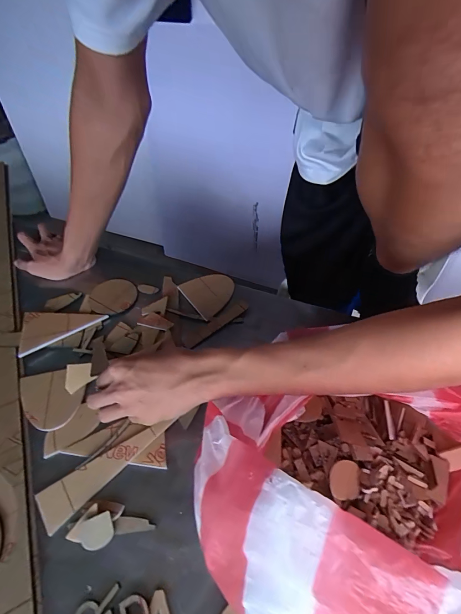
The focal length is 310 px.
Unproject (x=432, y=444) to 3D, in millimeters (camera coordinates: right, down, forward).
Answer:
(203, 138, 314)

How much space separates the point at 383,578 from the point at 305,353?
14.5 cm

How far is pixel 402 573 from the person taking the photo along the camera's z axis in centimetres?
14.0

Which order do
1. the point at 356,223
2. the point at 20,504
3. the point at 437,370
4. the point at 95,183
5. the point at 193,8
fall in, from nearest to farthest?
the point at 437,370 → the point at 20,504 → the point at 95,183 → the point at 356,223 → the point at 193,8

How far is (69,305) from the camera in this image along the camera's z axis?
1.573 feet

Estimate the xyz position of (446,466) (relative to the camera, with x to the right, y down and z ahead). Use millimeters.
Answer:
(207, 152, 299)

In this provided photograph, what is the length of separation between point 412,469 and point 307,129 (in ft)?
1.490

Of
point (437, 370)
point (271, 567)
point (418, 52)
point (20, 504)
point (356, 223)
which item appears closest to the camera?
point (418, 52)

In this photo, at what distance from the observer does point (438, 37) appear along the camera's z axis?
0.336ft

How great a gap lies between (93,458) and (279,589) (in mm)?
226

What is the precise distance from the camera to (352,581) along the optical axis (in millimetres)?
152

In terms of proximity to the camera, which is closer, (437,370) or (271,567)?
(271,567)

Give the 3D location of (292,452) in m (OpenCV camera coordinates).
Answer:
(0.061, 0.143, 0.306)

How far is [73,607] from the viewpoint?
26.6 centimetres

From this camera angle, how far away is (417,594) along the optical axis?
0.137 metres

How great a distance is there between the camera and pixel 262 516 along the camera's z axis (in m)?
0.188

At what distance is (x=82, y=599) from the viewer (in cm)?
26.9

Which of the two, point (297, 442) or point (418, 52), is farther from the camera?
point (297, 442)

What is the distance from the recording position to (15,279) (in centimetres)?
52.0

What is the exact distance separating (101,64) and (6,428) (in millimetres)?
395

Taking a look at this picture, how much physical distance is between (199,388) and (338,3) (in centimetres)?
28.9

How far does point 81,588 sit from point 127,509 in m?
0.065

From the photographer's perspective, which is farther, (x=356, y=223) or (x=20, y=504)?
(x=356, y=223)
